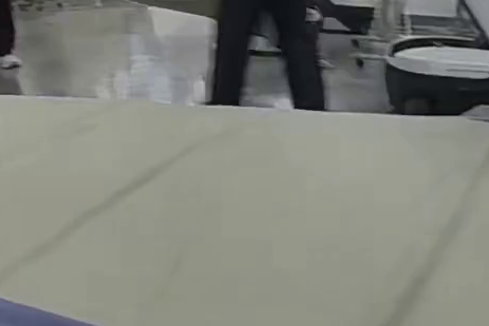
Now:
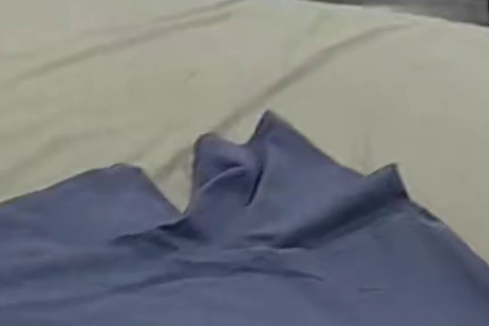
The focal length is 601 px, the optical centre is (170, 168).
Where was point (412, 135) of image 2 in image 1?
[239, 226]
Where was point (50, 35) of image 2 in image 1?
out of view
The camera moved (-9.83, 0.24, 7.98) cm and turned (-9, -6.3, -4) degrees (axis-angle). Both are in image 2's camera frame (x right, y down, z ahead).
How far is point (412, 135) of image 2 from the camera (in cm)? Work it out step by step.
Same point in image 1: (239, 226)
Lens distortion: too large to triangulate
Depth ~ 58.7 cm
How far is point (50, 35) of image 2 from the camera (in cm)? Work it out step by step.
Same point in image 1: out of view, so can't triangulate
Depth ~ 85.9 cm
